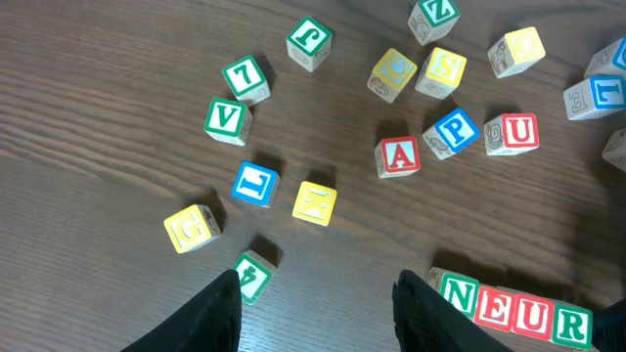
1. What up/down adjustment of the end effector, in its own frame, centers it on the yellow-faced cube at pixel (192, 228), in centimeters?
down: 7.7 centimeters
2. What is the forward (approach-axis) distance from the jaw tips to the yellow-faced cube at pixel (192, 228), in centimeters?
around 13.8 centimeters
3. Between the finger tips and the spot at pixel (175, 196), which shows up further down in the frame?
the finger tips
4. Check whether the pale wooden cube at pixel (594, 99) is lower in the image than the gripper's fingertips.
no
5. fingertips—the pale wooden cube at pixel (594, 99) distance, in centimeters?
around 31.6 centimeters
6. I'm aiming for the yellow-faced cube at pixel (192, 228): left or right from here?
left
